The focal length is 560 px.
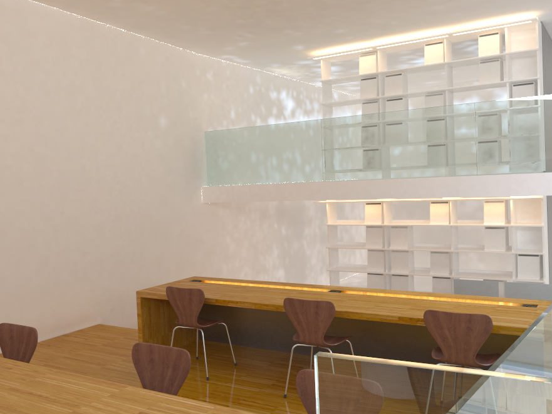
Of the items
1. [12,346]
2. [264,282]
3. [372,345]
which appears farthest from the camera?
[264,282]

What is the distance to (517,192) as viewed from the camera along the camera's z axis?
553cm

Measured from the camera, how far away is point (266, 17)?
20.5 feet

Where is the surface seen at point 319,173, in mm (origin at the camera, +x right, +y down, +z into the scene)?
(532, -416, 6822)

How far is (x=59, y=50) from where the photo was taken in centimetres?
578

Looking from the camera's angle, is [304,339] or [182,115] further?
[182,115]

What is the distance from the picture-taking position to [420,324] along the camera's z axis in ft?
11.3

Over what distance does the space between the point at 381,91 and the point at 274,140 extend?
168 cm

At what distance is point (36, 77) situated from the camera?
5549 millimetres

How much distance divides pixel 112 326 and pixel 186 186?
2.16 metres

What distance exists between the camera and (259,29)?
261 inches

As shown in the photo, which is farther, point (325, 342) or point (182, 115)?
point (182, 115)

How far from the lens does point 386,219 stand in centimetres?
763

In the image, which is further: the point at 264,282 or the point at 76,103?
the point at 76,103

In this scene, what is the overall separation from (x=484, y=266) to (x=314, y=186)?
5694mm

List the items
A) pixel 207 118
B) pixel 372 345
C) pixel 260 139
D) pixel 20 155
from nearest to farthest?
1. pixel 372 345
2. pixel 20 155
3. pixel 260 139
4. pixel 207 118

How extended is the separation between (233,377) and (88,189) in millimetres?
2897

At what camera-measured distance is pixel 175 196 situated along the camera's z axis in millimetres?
7236

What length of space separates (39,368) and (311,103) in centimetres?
834

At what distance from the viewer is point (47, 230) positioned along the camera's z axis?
18.5 ft

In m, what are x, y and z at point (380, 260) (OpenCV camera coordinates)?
(1.45, 0.74, 7.71)

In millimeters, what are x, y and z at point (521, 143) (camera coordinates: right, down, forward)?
(2483, -646, 5584)

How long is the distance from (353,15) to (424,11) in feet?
2.58
